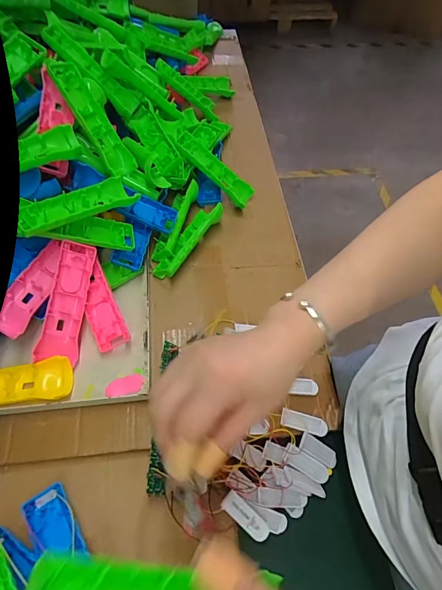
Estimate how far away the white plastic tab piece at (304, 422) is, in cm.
45.1
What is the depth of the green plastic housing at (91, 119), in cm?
48.6
